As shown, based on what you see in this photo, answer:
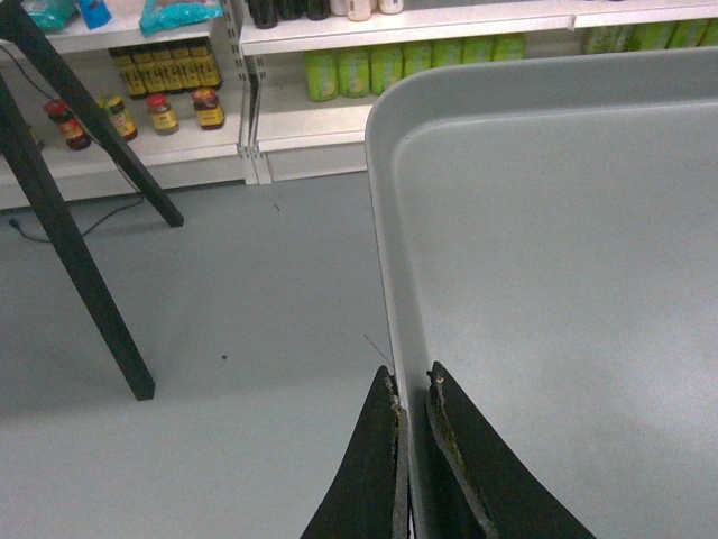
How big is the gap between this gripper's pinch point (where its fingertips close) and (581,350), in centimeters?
4.6

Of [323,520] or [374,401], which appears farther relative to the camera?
[374,401]

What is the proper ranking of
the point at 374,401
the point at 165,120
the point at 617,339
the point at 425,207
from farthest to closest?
the point at 165,120 → the point at 425,207 → the point at 617,339 → the point at 374,401

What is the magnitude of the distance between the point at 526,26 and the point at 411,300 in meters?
1.324

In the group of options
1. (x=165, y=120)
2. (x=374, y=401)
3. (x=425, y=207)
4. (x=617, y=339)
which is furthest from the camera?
(x=165, y=120)

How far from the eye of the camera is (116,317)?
91.2 centimetres

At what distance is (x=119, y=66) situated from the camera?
143.7cm

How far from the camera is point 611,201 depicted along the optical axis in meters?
0.138

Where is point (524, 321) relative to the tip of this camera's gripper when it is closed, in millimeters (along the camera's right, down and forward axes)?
(32, -11, 16)

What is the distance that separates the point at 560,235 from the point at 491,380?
52mm

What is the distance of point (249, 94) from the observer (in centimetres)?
151.5

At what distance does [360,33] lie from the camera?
1.166 meters

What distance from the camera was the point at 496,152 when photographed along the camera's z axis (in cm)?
15.1

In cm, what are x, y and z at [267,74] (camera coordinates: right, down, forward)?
(-34.0, -70.4, 156.1)

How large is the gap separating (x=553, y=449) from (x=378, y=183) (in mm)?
84

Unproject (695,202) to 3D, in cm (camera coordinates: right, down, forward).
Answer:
(10.1, -2.3, 13.7)

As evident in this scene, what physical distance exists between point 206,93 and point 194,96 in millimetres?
35

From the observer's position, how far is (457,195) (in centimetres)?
14.2

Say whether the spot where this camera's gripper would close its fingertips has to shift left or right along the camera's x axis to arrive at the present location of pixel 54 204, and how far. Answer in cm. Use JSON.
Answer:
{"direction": "left", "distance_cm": 53.8}

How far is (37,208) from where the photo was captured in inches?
29.39

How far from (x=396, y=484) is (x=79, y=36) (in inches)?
55.10

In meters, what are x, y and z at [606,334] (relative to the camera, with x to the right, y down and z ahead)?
(0.061, 0.014, 0.114)

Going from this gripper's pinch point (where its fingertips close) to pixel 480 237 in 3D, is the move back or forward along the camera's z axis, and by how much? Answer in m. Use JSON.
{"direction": "forward", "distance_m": 0.033}

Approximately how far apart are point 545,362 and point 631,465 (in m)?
0.028

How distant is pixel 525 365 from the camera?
10.9cm

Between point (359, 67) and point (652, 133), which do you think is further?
point (359, 67)

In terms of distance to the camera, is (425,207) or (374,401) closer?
(374,401)
